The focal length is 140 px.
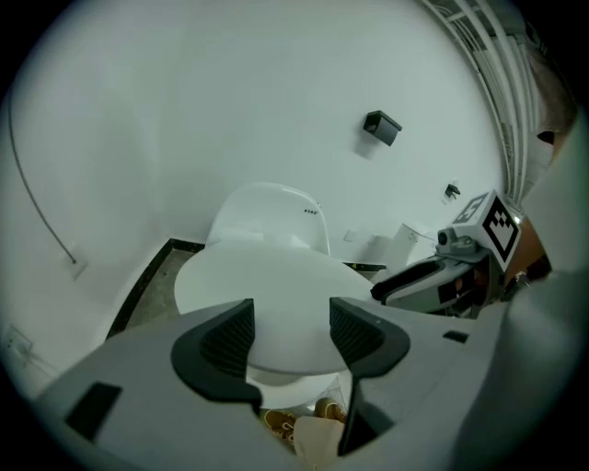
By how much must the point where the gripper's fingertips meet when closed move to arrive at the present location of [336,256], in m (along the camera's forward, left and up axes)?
(0.970, -0.331, -0.132)

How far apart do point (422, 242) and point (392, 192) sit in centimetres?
39.2

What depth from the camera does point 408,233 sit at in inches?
29.28

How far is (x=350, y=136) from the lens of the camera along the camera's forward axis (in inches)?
24.46

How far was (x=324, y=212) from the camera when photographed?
33.55 inches

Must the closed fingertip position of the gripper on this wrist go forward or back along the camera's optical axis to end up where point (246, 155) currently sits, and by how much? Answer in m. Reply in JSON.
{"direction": "forward", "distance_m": 0.506}

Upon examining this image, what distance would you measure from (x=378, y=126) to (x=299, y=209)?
0.588 meters

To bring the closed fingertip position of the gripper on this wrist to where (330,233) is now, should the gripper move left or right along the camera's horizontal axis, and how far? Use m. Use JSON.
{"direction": "right", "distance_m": 0.247}

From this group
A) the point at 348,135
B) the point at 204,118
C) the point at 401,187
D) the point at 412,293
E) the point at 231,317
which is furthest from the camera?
the point at 401,187

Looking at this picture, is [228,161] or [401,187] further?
[401,187]

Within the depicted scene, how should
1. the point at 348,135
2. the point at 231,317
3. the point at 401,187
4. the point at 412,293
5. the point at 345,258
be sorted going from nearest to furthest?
the point at 231,317 → the point at 412,293 → the point at 348,135 → the point at 401,187 → the point at 345,258

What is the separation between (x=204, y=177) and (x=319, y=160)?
2.022 ft

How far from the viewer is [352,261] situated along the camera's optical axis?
1.150 metres

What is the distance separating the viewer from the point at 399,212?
933 mm

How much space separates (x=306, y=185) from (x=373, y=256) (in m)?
0.907

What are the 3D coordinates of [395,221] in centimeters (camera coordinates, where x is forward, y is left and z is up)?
(97.6, -81.7, 9.7)

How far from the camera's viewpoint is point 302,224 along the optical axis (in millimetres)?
508

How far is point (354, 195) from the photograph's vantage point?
813 millimetres

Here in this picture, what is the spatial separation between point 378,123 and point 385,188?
428mm

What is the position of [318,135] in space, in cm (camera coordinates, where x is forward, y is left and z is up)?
(60.8, -12.4, 49.1)

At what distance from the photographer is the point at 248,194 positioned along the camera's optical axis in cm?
42.7

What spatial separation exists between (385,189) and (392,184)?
6.8cm

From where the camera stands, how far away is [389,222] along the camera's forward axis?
971 millimetres

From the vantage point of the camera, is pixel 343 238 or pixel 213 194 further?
pixel 343 238

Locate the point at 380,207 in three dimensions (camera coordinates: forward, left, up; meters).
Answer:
(0.887, -0.614, 0.184)

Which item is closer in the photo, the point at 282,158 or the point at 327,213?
the point at 282,158

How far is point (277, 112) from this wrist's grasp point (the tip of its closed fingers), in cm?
75.0
